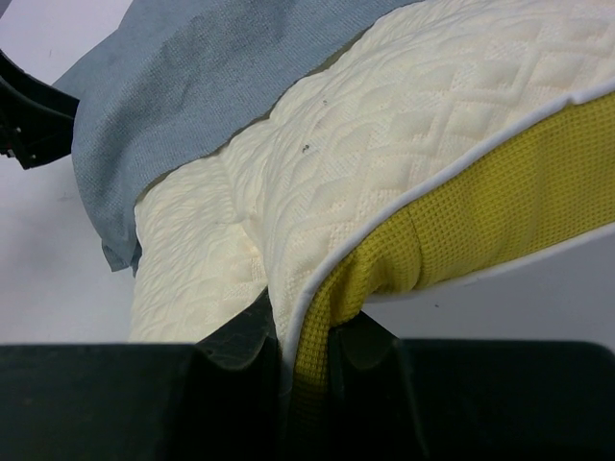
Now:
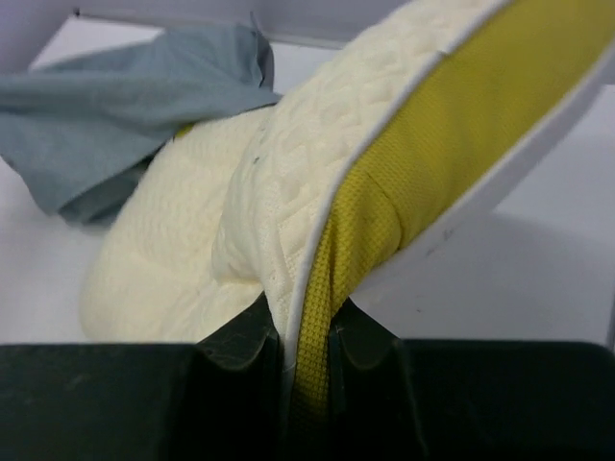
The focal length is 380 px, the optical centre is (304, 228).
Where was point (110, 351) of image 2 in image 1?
on the gripper
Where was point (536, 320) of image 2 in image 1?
[574, 314]
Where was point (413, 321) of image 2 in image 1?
[427, 315]
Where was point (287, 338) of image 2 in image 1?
moved
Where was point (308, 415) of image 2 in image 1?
moved
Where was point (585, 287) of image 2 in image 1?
out of view
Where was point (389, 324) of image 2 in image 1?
[399, 319]
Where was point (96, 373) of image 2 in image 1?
on the gripper
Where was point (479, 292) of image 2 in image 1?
[504, 281]
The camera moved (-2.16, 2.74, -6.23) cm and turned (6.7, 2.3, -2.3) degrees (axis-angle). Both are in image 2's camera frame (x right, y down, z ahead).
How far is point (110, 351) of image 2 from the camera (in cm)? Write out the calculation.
In image 1: it moves with the camera, so can't triangulate
Estimated depth ≈ 3.4 cm
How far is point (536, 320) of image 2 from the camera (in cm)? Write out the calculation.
In image 1: (574, 314)
Lens distortion: small
Corrected for the turn = (574, 314) rotated by (-6.7, -2.3, 2.3) degrees = (556, 370)
Shift in y = 370 − 320 = 50 px
Pixels from centre = 370 − 228 = 142 px
Depth = (focal length × move down − pixels from centre × move ahead) / shift = (380 × 2.74 − 142 × (-6.23)) / 50 = (1041.2 − (-884.66)) / 50 = 1925.86 / 50 = 38.5 cm
